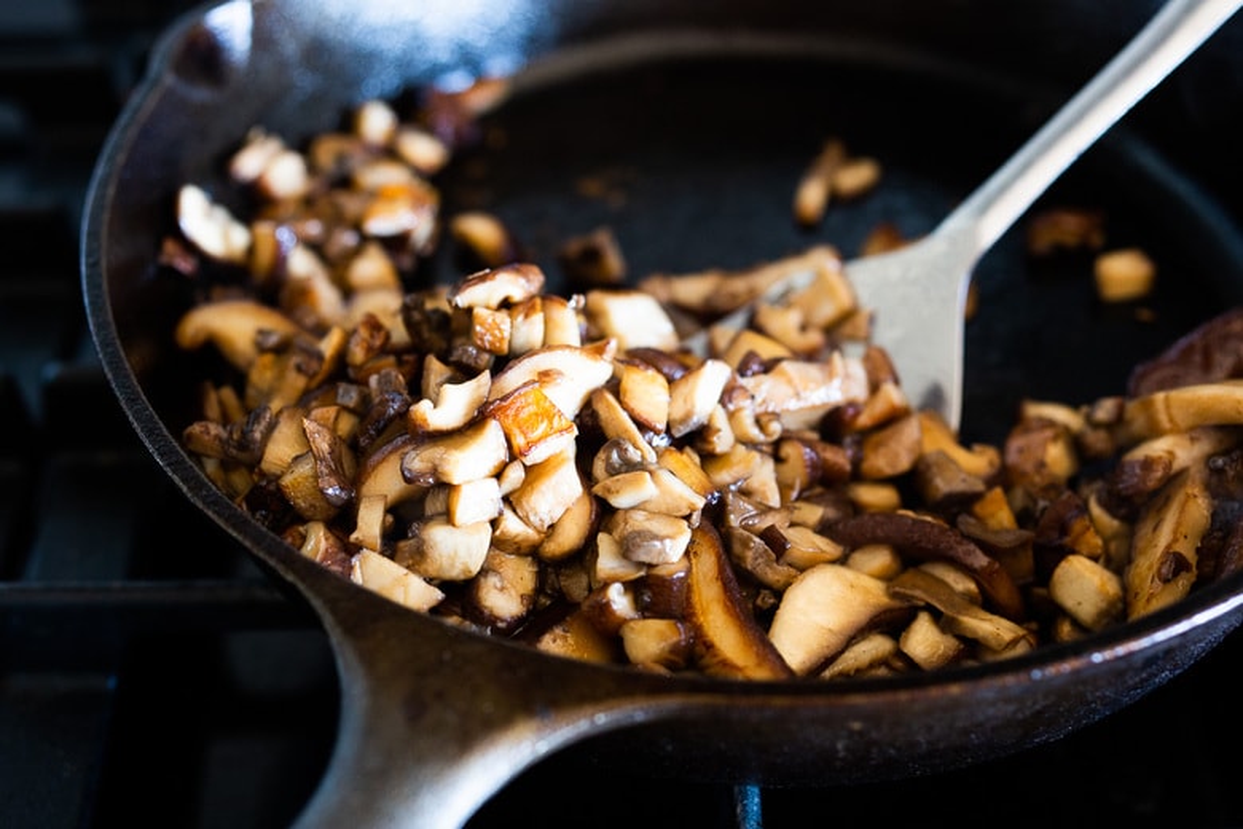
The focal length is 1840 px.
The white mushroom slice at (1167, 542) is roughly 15 millimetres across.
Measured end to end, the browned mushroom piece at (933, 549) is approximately 42 millimetres.
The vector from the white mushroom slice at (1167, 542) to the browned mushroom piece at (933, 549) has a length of 50 millimetres.
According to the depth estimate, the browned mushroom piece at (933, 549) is 402 millimetres from the camera.
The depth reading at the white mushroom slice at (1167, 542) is 396 millimetres.
